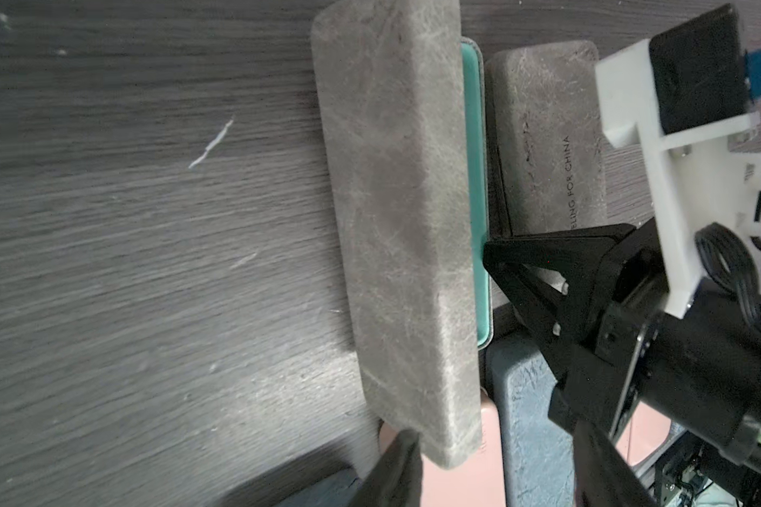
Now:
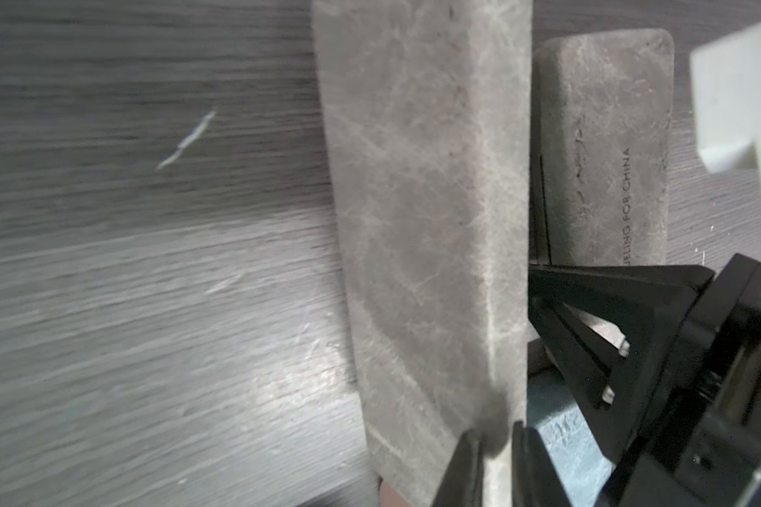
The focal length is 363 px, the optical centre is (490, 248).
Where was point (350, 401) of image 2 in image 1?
[350, 359]
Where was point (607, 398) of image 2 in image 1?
[556, 331]
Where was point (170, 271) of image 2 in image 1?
[201, 250]
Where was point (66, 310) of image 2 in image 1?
[120, 284]
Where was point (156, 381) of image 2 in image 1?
[192, 342]
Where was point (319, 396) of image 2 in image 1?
[324, 354]
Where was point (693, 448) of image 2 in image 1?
[603, 329]
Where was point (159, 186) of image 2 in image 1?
[191, 182]
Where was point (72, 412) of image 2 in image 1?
[126, 370]
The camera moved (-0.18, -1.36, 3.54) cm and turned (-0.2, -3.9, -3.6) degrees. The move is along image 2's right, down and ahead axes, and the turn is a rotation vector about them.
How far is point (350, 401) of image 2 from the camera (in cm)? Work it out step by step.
Match in image 1: (350, 359)
Lens distortion: small, but non-square pixels can throw off triangulation
Depth ~ 16.0 cm
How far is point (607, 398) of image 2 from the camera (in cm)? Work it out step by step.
Match in image 1: (556, 331)
Lens distortion: small, but non-square pixels can throw off triangulation
Depth ~ 13.0 cm
